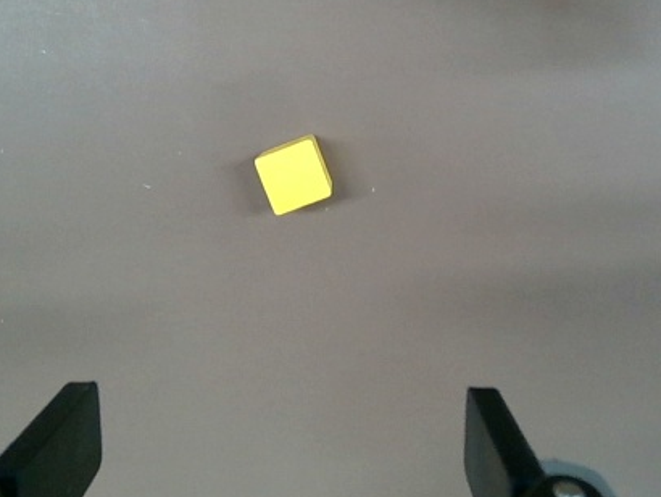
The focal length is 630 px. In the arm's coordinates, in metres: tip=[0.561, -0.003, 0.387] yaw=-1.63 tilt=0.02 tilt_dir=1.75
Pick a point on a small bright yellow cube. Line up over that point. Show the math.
Small bright yellow cube: at (291, 168)
Spot straight below the gripper: (319, 200)
Error right in the image: about -0.022 m
Error up in the image: about 0.026 m
Image right, in the arm's axes = (cos(yaw), sin(yaw)) = (cos(-1.63), sin(-1.63)) = (-0.059, -0.998)
Image up, in the arm's axes = (-sin(yaw), cos(yaw)) = (0.998, -0.059)
Move = error right * image right + error up * image up = -0.022 * (-0.059, -0.998) + 0.026 * (0.998, -0.059) = (0.027, 0.020) m
New position = tip + move = (0.561, -0.003) + (0.027, 0.020) = (0.588, 0.017) m
Distance to move = sqrt(0.027^2 + 0.020^2) = 0.034 m
Lined up to begin with (within 0.02 m)? 0.034 >= 0.02, so no
